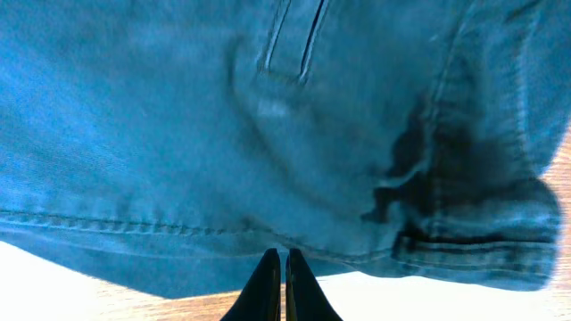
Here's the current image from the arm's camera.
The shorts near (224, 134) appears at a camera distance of 14.1 centimetres.
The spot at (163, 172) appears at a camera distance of 13.9 centimetres.
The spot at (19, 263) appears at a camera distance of 12.1 centimetres.
